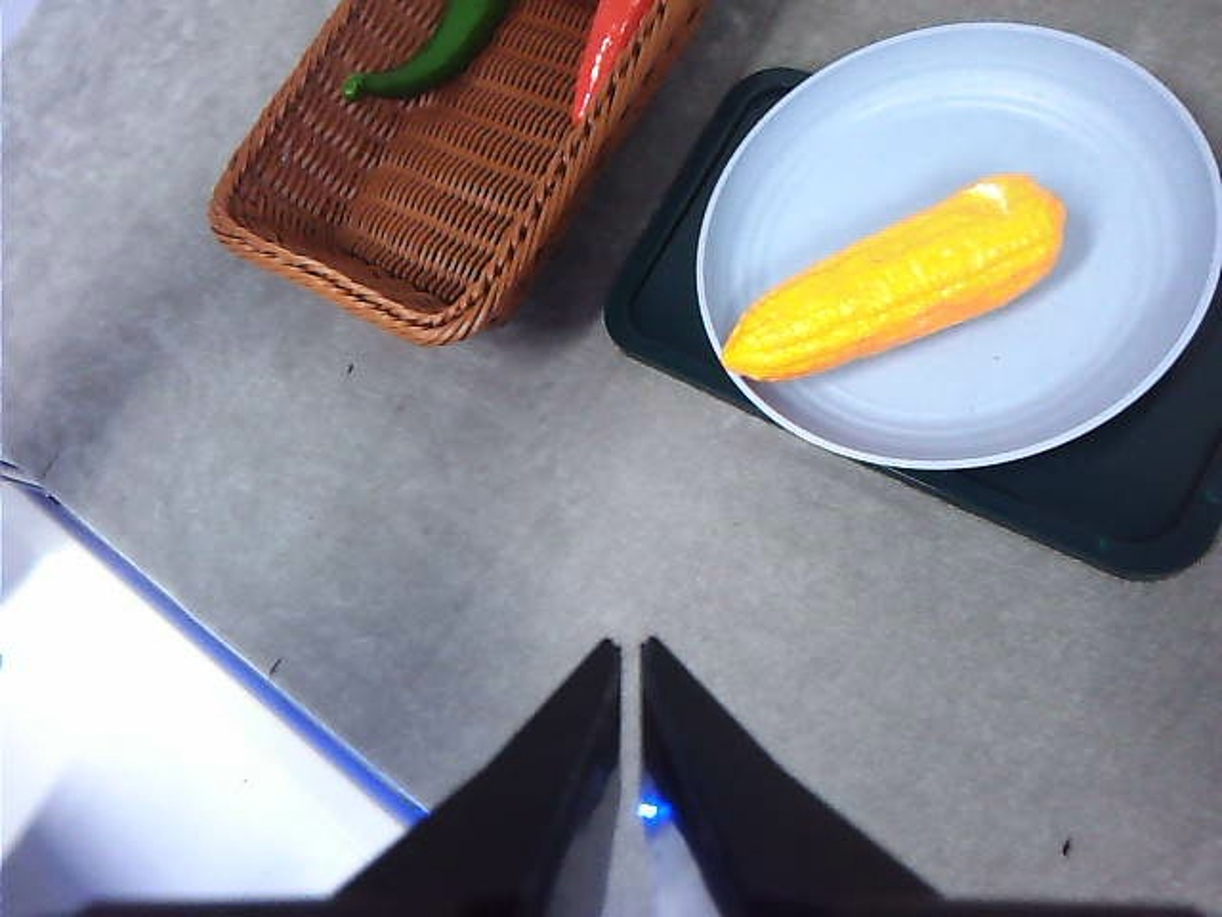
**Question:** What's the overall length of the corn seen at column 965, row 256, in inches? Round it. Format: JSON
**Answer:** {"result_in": 5}

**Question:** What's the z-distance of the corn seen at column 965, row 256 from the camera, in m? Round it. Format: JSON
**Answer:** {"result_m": 0.32}

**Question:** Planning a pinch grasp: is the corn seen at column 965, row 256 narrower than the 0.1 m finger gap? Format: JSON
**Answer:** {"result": true}

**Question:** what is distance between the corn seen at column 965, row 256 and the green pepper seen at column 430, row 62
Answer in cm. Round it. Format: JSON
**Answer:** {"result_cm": 31}

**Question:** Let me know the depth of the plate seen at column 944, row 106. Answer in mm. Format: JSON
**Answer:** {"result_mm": 387}

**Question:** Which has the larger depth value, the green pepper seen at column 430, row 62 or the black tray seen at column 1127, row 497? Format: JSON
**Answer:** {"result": "green pepper"}

